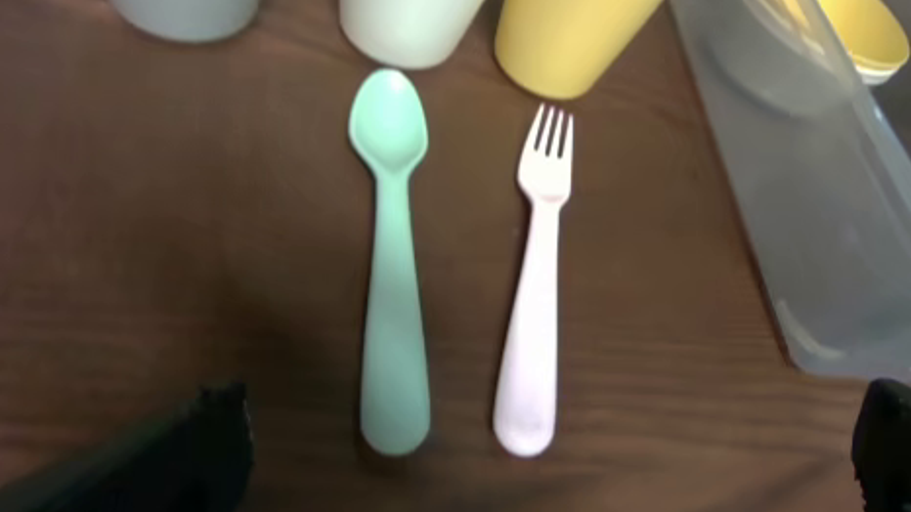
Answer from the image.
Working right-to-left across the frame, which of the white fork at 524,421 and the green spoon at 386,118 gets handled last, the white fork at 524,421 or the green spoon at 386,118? the green spoon
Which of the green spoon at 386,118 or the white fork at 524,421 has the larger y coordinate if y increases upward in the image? the green spoon
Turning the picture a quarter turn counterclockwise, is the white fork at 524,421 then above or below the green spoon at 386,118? above
